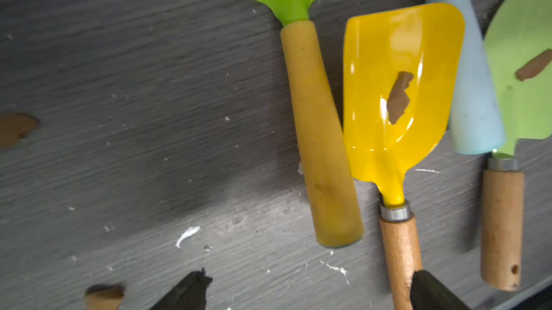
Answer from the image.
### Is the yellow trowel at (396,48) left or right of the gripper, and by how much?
right 4.5 centimeters

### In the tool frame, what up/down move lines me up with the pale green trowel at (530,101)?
up 4.9 centimeters

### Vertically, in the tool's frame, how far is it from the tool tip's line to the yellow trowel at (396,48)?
up 8.2 centimeters

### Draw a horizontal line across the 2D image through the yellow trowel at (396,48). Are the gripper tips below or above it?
below

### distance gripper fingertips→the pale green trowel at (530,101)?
~18.9 centimeters

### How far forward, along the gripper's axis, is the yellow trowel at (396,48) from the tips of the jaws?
~6.0 centimeters

